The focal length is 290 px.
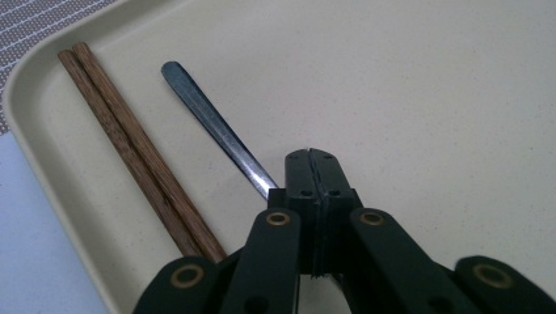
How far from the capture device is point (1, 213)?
11.4 cm

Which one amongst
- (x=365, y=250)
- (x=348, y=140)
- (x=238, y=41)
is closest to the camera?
(x=365, y=250)

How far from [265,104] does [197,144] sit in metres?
0.035

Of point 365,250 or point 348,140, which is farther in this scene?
point 348,140

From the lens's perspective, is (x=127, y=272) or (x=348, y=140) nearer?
(x=127, y=272)

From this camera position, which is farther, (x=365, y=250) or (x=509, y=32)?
(x=509, y=32)

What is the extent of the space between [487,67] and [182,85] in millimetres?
148

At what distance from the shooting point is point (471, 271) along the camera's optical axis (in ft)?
0.181

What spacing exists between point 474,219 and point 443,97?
5.6 centimetres

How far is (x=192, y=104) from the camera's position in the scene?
12.8 centimetres

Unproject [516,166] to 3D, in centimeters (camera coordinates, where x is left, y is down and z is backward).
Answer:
(-10.0, 0.4, -11.9)

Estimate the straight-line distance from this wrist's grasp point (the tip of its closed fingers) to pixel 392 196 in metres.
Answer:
0.037

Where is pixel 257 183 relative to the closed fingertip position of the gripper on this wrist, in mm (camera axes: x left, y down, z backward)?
(18, 3, -2)

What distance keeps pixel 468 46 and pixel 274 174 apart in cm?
12.0

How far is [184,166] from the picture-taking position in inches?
4.67

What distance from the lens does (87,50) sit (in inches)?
5.45

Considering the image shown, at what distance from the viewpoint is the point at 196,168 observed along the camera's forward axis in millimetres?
118

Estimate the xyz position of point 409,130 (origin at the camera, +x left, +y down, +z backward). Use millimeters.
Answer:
(-58, -12, -125)

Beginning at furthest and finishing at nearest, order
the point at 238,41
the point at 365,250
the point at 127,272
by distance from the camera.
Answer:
the point at 238,41 → the point at 127,272 → the point at 365,250

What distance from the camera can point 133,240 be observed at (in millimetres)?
108

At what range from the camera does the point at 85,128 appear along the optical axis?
0.125 meters

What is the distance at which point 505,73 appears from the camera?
0.450 feet

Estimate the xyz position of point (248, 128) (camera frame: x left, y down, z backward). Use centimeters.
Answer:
(1.3, -1.2, -12.5)

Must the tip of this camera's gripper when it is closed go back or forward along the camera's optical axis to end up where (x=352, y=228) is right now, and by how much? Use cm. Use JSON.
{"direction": "back", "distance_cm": 4.5}

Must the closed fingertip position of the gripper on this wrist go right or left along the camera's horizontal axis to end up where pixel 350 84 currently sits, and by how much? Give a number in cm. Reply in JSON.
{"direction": "right", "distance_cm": 2.4}

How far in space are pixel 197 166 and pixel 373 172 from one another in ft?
0.239

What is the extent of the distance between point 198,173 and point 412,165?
0.292 feet
